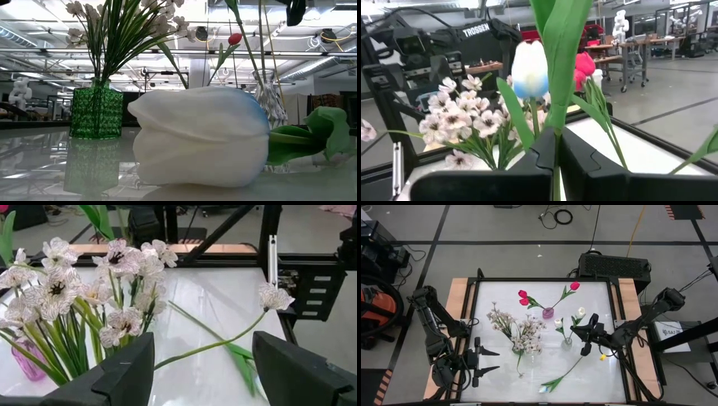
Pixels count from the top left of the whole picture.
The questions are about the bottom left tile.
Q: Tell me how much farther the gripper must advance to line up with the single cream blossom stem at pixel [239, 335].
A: 33.8 cm in the pointing direction.
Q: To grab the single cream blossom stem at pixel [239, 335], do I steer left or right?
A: Right for the single cream blossom stem at pixel [239, 335].
